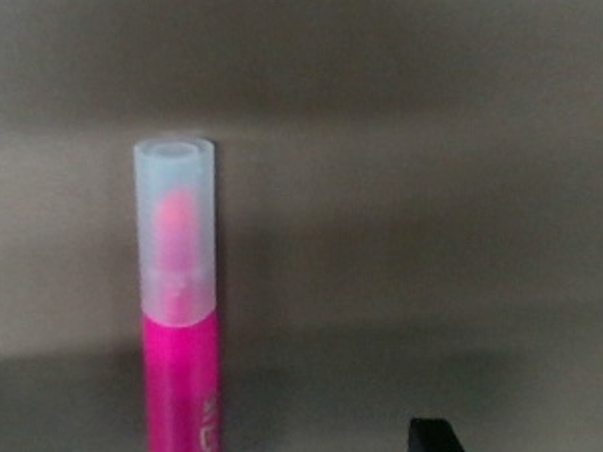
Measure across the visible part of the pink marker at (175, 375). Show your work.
Real size ≈ 1.5 cm
Edge pixels: (144, 376), (216, 374)
Size in the image = √((216 - 144)² + (376 - 374)²) = 72 px
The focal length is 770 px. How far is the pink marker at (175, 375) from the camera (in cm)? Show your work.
Distance = focal length · real size / size in the image = 770 · 1.5 / 72 = 16.0 cm
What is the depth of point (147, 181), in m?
0.148
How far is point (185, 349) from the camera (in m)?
0.155
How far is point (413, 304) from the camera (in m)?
0.163
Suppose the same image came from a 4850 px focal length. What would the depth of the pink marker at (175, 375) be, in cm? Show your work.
Distance = focal length · real size / size in the image = 4850 · 1.5 / 72 = 101.0 cm
